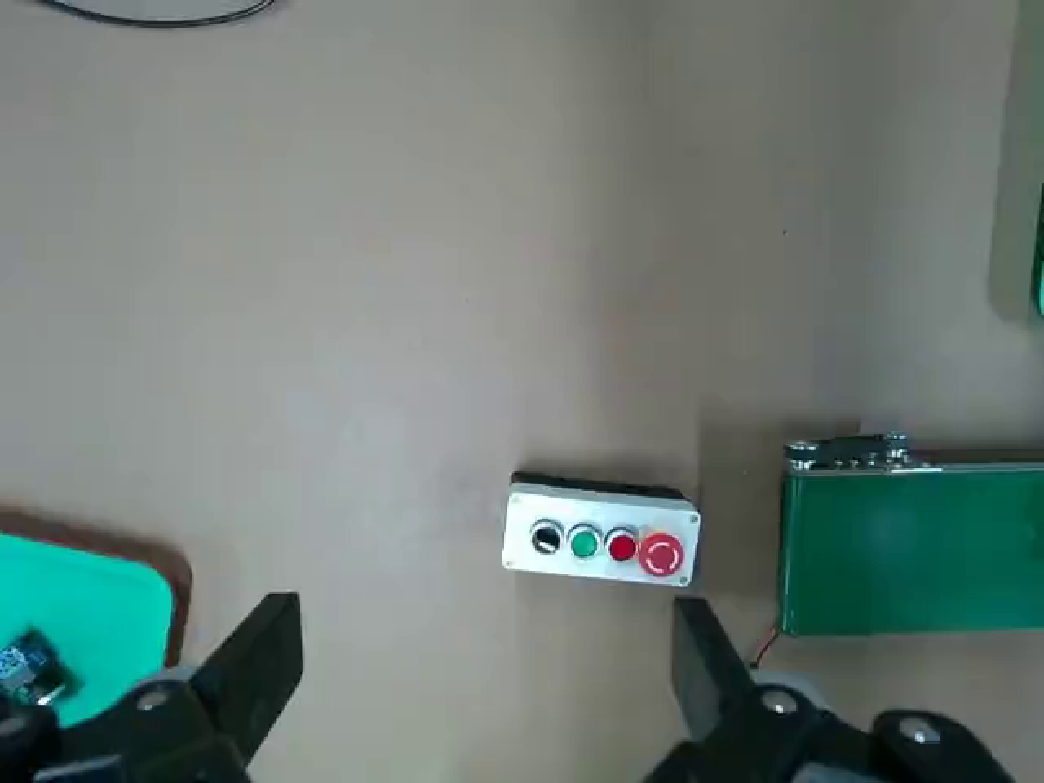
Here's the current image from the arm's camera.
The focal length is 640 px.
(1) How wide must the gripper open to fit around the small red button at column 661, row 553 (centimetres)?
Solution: 3.9
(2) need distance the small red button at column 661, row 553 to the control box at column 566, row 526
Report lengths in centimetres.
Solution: 8.4
